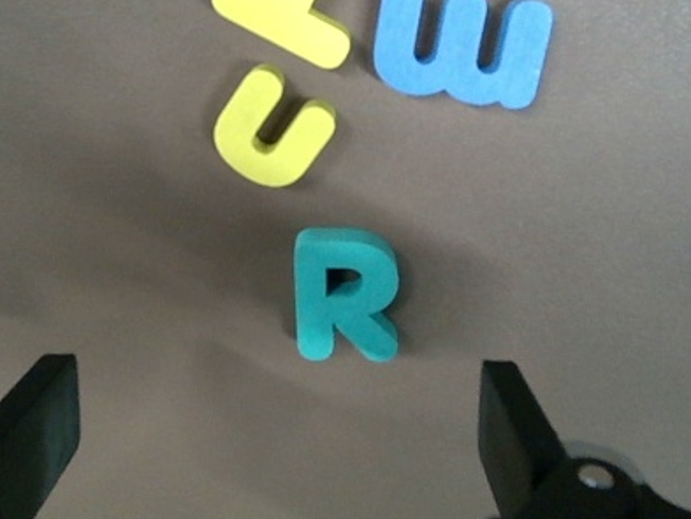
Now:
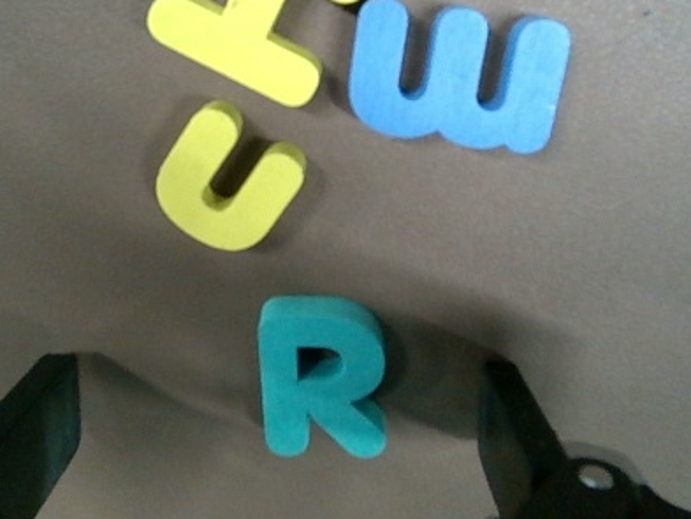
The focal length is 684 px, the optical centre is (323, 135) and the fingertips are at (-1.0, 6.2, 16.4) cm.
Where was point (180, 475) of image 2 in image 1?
[223, 376]
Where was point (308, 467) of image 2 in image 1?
[332, 368]
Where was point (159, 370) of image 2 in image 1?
[209, 286]
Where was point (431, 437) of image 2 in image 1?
[433, 345]
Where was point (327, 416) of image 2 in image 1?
[349, 327]
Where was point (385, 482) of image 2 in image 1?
[395, 382]
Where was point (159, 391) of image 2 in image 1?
[208, 304]
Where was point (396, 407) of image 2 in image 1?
[405, 320]
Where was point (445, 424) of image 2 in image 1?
[445, 336]
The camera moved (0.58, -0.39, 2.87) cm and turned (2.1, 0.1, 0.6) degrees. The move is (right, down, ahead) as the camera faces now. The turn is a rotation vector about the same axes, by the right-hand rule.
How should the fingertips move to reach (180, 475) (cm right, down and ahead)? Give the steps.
In image 1: (223, 376)
Lens distortion: small
Corrected for the turn = (223, 376) rotated by (-2.1, -0.1, -0.6) degrees = (223, 406)
Disparity in y = 406 - 475 = -69 px
Pixels from centre = 406 - 135 = 271 px
Depth = (focal length * move down - pixels from centre * move ahead) / disparity = (684 * (-0.39) - 271 * 2.87) / (-69) = (-266.76 - 777.77) / (-69) = -1044.53 / (-69) = 15.1 cm
Right of the camera = (x - centre x) * depth / focal length = (180 - 323) * 15.1 / 684 = -3.2 cm
Down from the camera = (y - centre y) * depth / focal length = (475 - 135) * 15.1 / 684 = 7.5 cm
From the fingertips = (right, down, depth) - fingertips = (-3.2, 7.5, 15.1) - (-1.0, 6.2, 16.4) = (-2.2, 1.3, -1.3) cm
Would the fingertips close on that exact spot? maybe
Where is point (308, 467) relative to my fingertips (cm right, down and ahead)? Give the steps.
In image 1: (332, 368)
Lens distortion: small
Corrected for the turn = (332, 368) rotated by (-2.1, -0.1, -0.6) degrees = (334, 396)
Disparity in y = 396 - 467 = -71 px
Pixels from centre = 396 - 135 = 261 px
Depth = (focal length * move down - pixels from centre * move ahead) / disparity = (684 * (-0.39) - 261 * 2.87) / (-71) = (-266.76 - 749.07) / (-71) = -1015.83 / (-71) = 14.3 cm
Right of the camera = (x - centre x) * depth / focal length = (308 - 323) * 14.3 / 684 = -0.3 cm
Down from the camera = (y - centre y) * depth / focal length = (467 - 135) * 14.3 / 684 = 6.9 cm
From the fingertips = (right, down, depth) - fingertips = (-0.3, 6.9, 14.3) - (-1.0, 6.2, 16.4) = (0.7, 0.7, -2.1) cm
Would the fingertips close on that exact spot? yes
